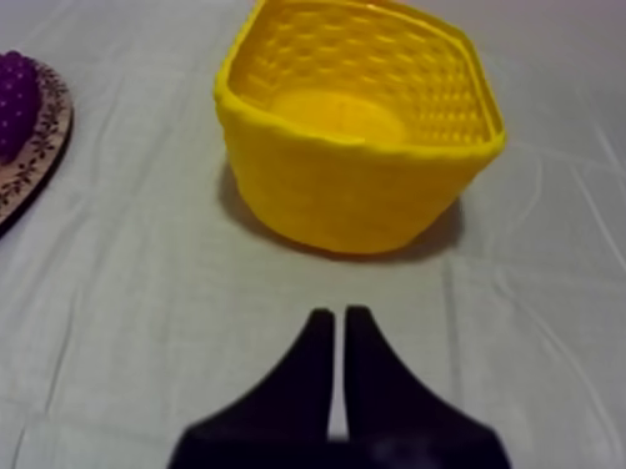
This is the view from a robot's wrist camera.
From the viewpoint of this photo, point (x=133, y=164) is 0.36m away.
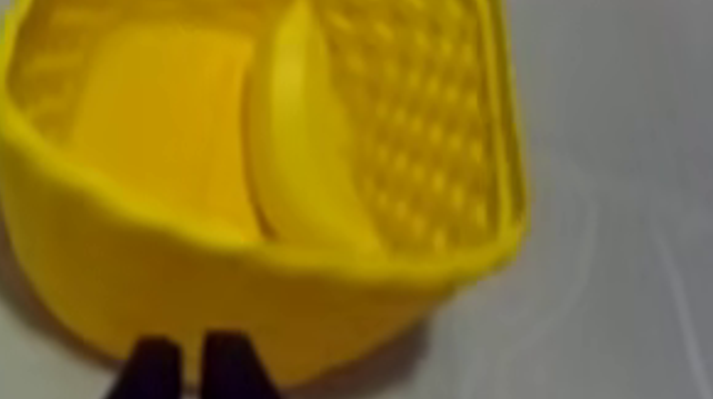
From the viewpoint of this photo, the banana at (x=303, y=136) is 0.43m away.
